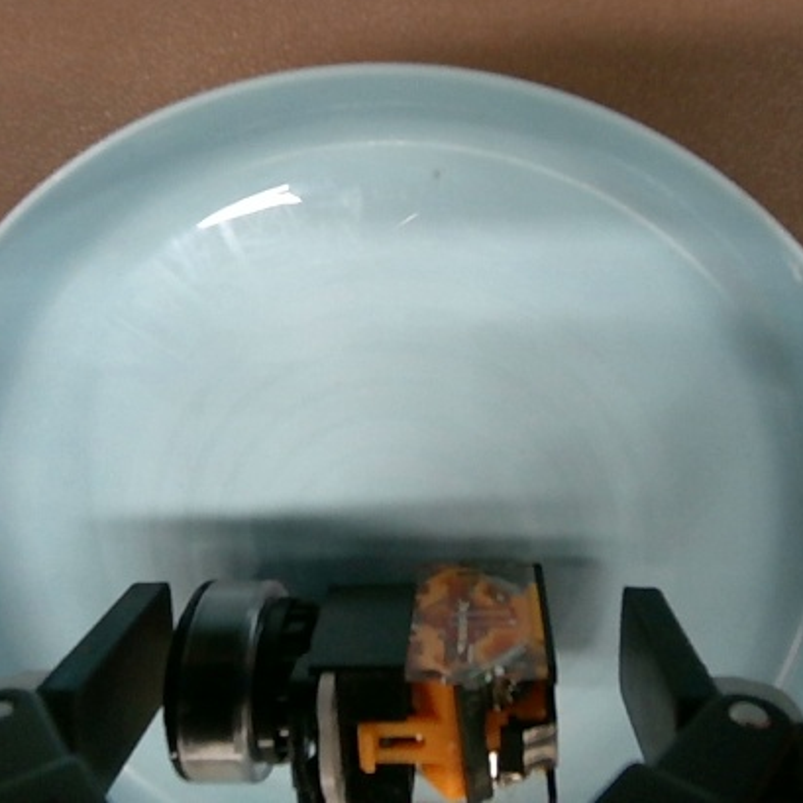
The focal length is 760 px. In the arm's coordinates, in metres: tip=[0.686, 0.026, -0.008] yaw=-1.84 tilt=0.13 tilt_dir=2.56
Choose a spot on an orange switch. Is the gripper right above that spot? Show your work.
Orange switch: pixel (438, 737)
Where the gripper would land: (396, 628)
Offset right in the picture: about 0.011 m
Offset up in the picture: about 0.011 m (measured parallel to the ground, though from here the point appears below the landing spot)
Picture right, in the arm's axes = (cos(yaw), sin(yaw)) = (cos(-1.84), sin(-1.84)) = (-0.266, -0.964)
Picture up, in the arm's axes = (-sin(yaw), cos(yaw)) = (0.964, -0.266)
Move = offset right * picture right + offset up * picture up = 0.011 * (-0.266, -0.964) + 0.011 * (0.964, -0.266) = (0.008, -0.014) m
New position = tip + move = (0.686, 0.026) + (0.008, -0.014) = (0.694, 0.012) m
Distance to move = sqrt(0.008^2 + (-0.014)^2) = 0.016 m
Lined up (within 0.02 m)? 0.016 < 0.02, so yes
